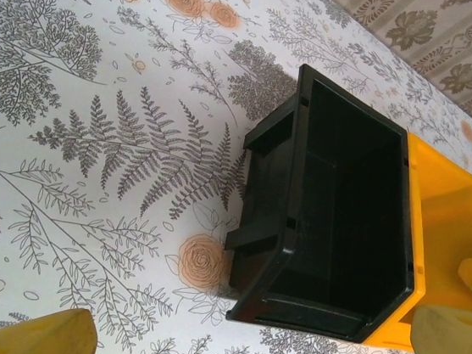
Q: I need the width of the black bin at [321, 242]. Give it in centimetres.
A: It's about 12.3 centimetres across.
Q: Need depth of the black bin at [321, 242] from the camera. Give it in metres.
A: About 0.295 metres from the camera.
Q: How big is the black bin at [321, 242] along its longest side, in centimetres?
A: It's 17.9 centimetres long.
